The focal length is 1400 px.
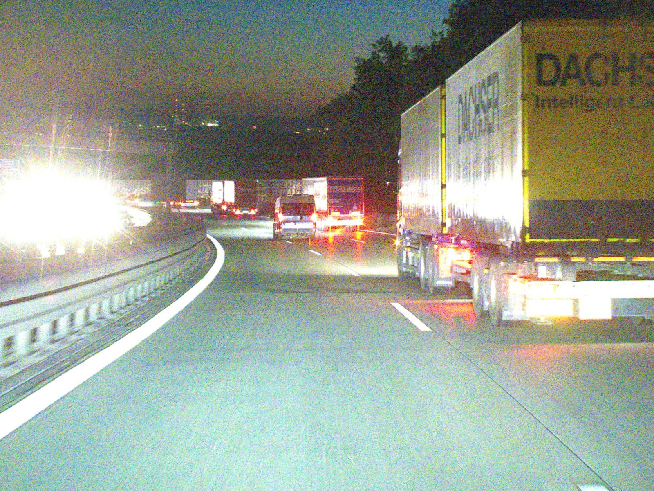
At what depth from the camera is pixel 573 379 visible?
44.3 ft

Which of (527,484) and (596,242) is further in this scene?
(596,242)

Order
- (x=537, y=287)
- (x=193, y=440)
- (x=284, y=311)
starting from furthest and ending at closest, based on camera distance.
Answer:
(x=284, y=311), (x=537, y=287), (x=193, y=440)

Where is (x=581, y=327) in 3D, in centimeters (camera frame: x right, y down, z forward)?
(362, 115, 1991)

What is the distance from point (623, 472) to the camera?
338 inches

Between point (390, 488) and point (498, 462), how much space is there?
3.88 feet

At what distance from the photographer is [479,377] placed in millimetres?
13561

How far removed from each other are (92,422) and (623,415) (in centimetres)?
411

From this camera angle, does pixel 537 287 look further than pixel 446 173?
No

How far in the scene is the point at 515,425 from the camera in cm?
1047

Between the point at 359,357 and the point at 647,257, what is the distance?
12.4 ft

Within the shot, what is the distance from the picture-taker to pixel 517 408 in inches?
451

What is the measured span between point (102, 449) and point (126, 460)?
44 centimetres

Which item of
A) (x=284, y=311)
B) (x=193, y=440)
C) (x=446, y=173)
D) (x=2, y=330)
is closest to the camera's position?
(x=193, y=440)

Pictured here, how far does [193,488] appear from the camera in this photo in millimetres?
8026

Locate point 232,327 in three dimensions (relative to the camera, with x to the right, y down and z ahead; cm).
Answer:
(-137, 118, 2021)

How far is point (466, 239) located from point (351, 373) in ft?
35.8

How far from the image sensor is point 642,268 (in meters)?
19.4

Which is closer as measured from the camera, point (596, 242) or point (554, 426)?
point (554, 426)

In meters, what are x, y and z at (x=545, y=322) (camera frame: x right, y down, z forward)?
(2.84, 0.99, 18.19)

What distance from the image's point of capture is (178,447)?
950 centimetres

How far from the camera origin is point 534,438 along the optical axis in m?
9.84

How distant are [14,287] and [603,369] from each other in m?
6.02
